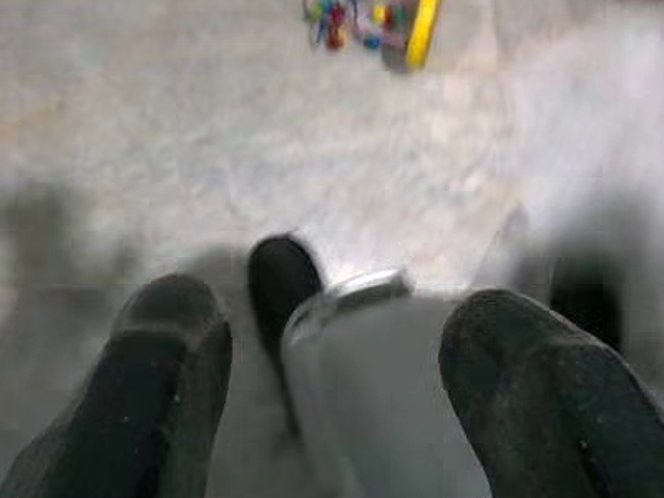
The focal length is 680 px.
**Depth of the yellow tag at [427, 12] from the viewer (cm)?**
56.6

**What depth would a depth sensor at the camera report for the surface at [266, 219] (cm)?**
62.4

**Depth to the surface at [442, 117], please. Answer in cm.**
65.0

